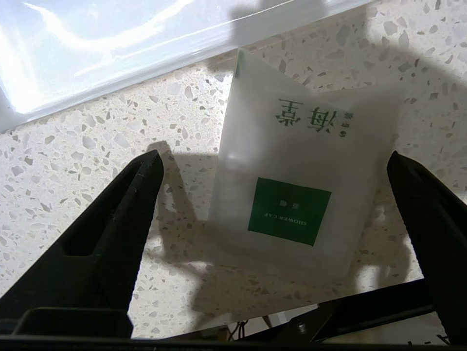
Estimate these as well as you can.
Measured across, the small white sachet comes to seven centimetres.
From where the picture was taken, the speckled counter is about fourteen centimetres away.
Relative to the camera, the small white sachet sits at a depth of thirteen centimetres.
